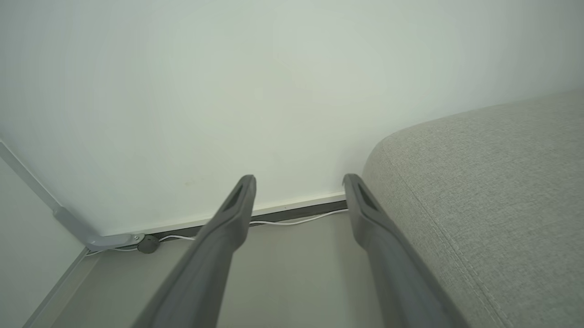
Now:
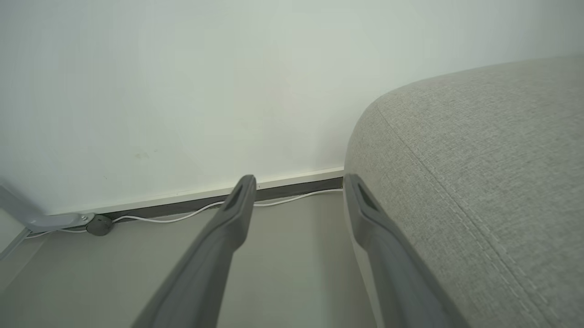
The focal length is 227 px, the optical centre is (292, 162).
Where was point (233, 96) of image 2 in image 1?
[266, 136]
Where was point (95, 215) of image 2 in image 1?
[145, 235]
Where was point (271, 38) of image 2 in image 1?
[297, 93]
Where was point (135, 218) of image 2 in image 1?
[178, 237]
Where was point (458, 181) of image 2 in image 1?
[434, 206]
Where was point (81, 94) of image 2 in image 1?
[147, 138]
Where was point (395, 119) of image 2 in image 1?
[395, 159]
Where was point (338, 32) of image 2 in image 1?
[349, 85]
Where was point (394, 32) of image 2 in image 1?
[394, 83]
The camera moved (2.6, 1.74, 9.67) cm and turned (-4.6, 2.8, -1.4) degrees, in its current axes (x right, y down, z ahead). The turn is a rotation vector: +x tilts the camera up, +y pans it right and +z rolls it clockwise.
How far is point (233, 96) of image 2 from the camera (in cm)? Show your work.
In image 1: (266, 136)
Lens distortion: small
With the camera's turn undone = (266, 136) rotated by (4.6, -2.8, 1.4) degrees = (255, 116)
Disparity in x = 255 - 233 = 22 px
Pixels from centre = 255 - 292 = -37 px
Depth = (focal length × move right - pixels from centre × move ahead) / disparity = (227 × 2.6 - (-37) × 9.67) / 22 = (590.2 - (-357.79)) / 22 = 947.99 / 22 = 43.1 cm
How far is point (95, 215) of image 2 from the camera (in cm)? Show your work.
In image 1: (145, 235)
Lens distortion: too large to triangulate
Depth by eye ≈ 55.8 cm
